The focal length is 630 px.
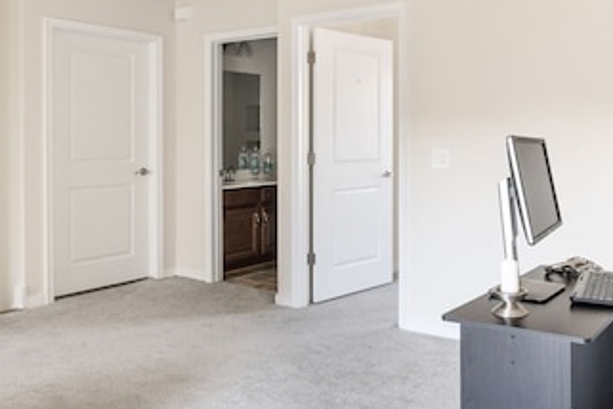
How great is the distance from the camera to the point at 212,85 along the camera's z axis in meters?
5.36

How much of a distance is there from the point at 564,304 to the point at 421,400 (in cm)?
135

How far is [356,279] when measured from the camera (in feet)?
16.2

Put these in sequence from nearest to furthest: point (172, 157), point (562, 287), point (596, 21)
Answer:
1. point (562, 287)
2. point (596, 21)
3. point (172, 157)

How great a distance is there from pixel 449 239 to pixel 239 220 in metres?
2.54

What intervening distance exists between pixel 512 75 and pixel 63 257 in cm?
356

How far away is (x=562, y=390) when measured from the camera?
152cm

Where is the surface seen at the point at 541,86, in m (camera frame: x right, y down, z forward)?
(1.27, -0.63, 3.23)

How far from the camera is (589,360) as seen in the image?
199 cm

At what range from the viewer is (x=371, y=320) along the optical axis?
423cm

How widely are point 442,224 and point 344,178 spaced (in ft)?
3.91

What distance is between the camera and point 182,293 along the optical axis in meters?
5.13

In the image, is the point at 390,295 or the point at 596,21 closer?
the point at 596,21

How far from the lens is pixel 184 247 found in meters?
5.68

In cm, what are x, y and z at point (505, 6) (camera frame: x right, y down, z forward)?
(110, -110, 332)

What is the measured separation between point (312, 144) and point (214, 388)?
6.16ft

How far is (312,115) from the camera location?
450 centimetres

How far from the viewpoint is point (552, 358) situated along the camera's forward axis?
153 cm

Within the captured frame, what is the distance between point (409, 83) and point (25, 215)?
2894mm

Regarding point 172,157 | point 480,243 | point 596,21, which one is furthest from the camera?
point 172,157

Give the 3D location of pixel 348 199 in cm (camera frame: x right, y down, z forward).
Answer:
(33, -4, 479)

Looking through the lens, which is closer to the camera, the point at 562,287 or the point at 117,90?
the point at 562,287
